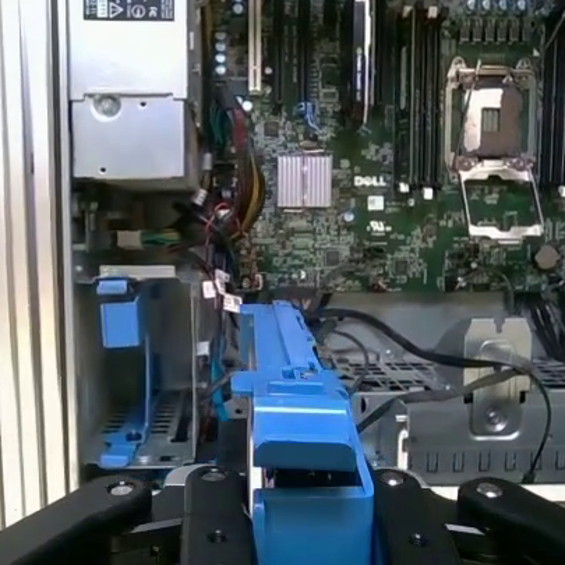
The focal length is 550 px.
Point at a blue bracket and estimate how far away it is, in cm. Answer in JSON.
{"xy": [313, 530], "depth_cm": 10.3}
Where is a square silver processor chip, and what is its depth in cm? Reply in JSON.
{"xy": [303, 175], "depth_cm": 46.3}
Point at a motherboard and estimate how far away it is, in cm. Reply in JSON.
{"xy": [412, 77], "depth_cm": 45.8}
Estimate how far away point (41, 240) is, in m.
0.500
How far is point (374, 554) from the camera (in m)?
0.102
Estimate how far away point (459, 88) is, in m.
0.463
